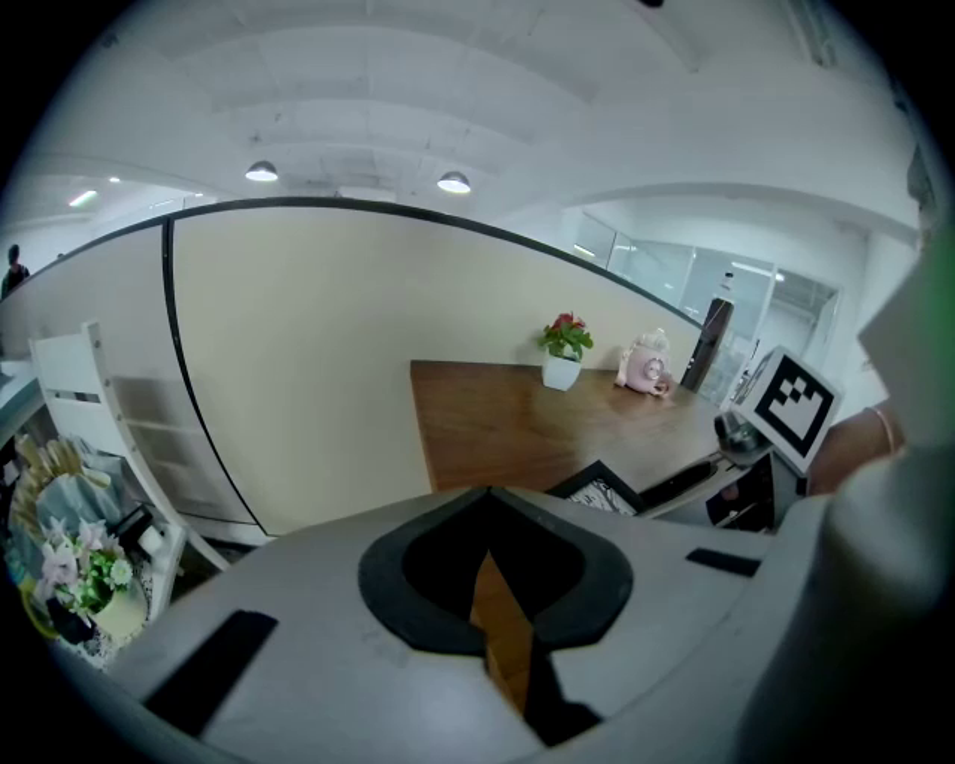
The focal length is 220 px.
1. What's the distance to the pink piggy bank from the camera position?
50.3 cm
